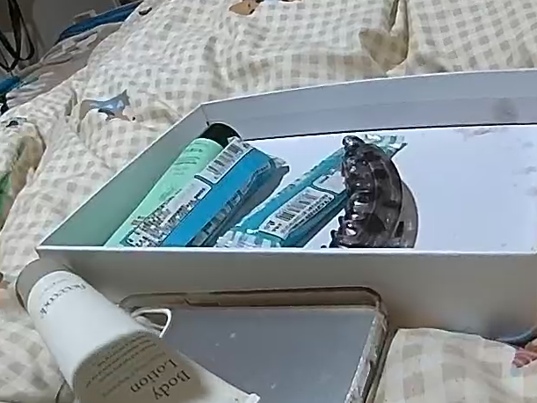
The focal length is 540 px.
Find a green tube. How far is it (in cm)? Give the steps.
Pixel: (206, 147)
Edges: (112, 232), (228, 127)
Size in the image = √((228 - 112)² + (232 - 127)²) = 156 px
Physical size ≈ 10.8 cm
Distance from the camera = focal length × physical size / size in the image = 540 × 10.8 / 156 = 37.4 cm
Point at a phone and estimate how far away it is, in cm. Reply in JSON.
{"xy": [308, 350], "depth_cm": 19.1}
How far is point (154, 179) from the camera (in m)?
0.387
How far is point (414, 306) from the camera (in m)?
0.188
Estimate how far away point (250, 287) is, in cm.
22.6
